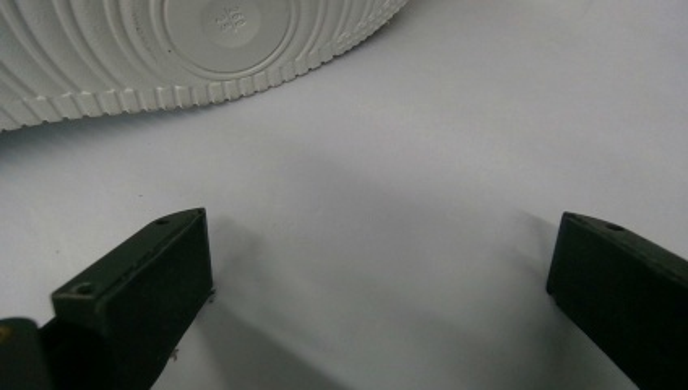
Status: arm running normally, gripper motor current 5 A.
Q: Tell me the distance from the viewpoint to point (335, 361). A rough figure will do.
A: Roughly 0.09 m.
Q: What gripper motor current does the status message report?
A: 5 A
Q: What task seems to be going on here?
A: The gripper may be about to pick up the pale ridged object.
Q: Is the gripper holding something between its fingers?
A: No, it's empty.
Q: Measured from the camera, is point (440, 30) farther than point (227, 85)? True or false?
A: True
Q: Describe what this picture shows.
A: Two dark gripper fingers are held open over a plain pale surface, with part of a whitish ridged object, possibly a shoe sole, at the top left.
